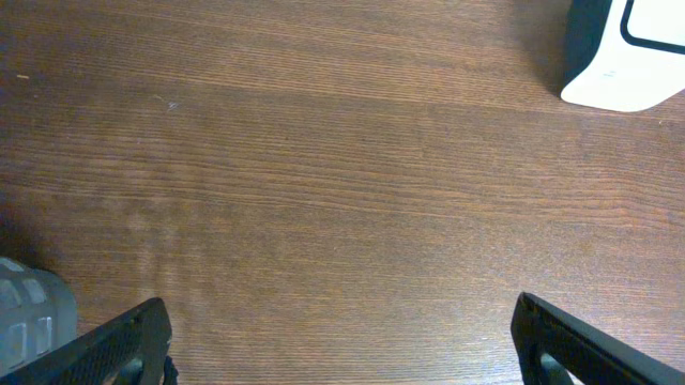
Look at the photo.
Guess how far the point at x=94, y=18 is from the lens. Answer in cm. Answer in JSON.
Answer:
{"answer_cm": 30.8}
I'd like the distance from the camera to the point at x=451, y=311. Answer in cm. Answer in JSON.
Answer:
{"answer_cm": 29.4}
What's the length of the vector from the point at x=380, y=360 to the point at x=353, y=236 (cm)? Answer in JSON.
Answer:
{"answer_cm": 10.3}
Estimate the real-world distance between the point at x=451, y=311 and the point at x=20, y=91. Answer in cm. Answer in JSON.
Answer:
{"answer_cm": 41.1}
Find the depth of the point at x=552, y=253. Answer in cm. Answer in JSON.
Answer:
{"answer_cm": 31.0}
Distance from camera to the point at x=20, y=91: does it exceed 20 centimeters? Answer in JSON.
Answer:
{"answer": true}
